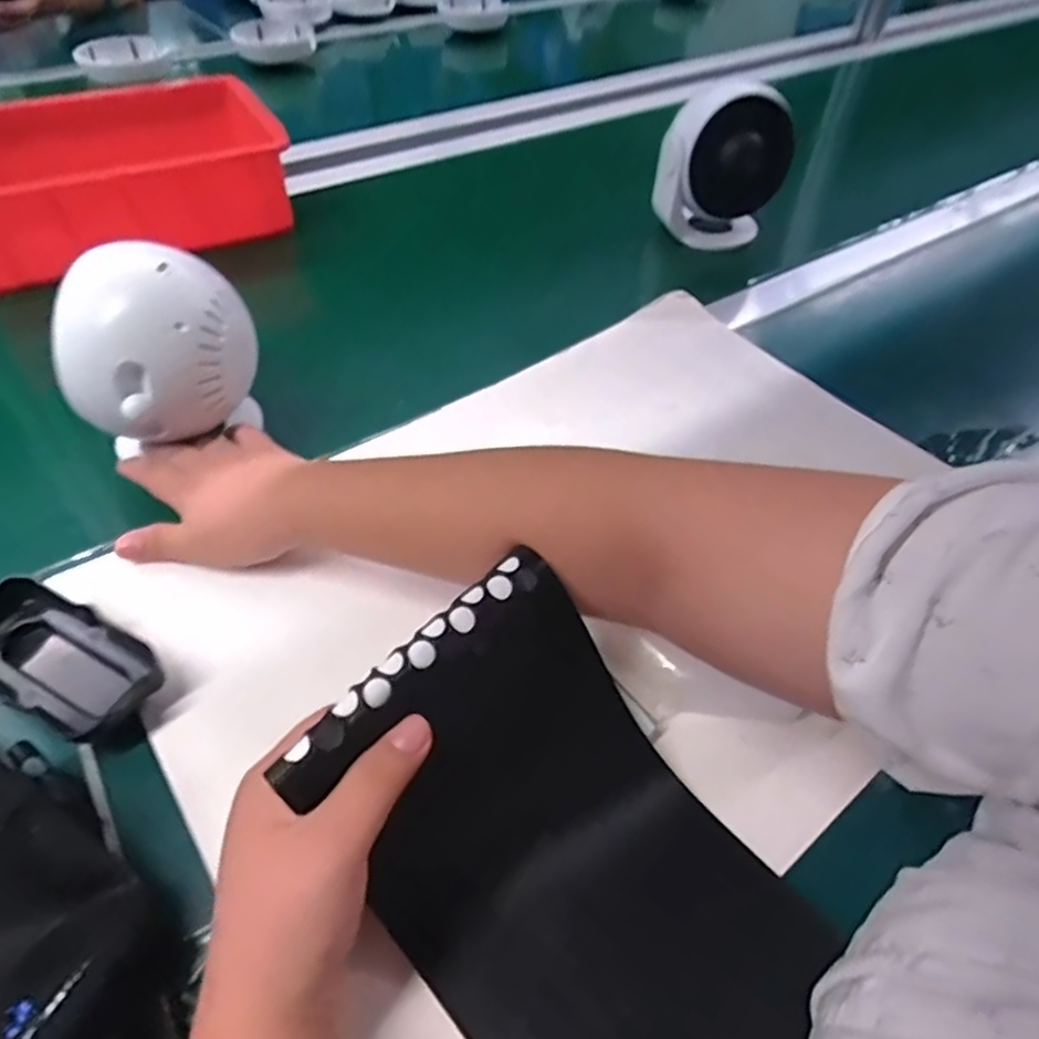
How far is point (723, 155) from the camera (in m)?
0.62
